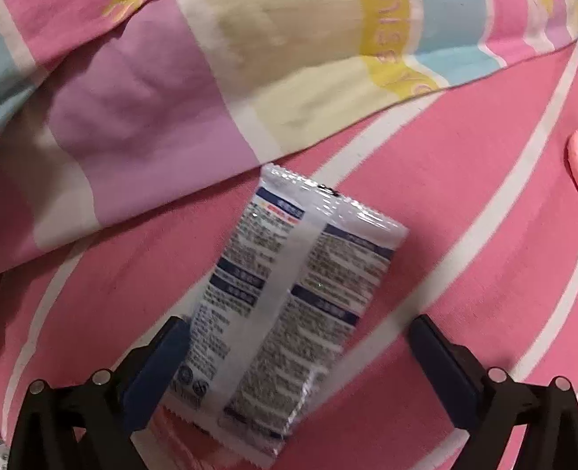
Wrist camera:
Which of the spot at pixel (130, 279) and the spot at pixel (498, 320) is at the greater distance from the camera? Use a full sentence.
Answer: Looking at the spot at pixel (130, 279) and the spot at pixel (498, 320), the one further back is the spot at pixel (130, 279).
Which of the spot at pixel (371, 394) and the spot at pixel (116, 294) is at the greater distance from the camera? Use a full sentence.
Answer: Looking at the spot at pixel (371, 394) and the spot at pixel (116, 294), the one further back is the spot at pixel (116, 294).
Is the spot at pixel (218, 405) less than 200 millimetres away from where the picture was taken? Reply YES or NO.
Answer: YES
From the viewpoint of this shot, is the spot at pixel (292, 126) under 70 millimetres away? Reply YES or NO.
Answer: NO
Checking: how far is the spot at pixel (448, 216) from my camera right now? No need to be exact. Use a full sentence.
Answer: The picture puts the spot at pixel (448, 216) at a depth of 102 millimetres.
